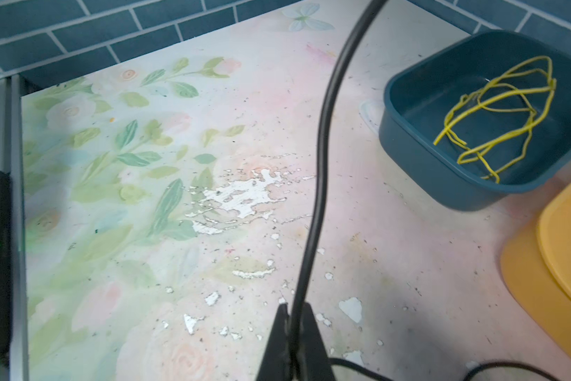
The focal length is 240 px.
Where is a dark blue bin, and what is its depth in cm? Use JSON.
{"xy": [424, 89], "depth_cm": 32.1}
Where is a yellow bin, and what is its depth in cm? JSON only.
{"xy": [563, 258], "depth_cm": 17.1}
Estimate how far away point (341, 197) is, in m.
0.268
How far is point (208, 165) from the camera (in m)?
0.293
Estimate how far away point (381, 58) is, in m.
0.400
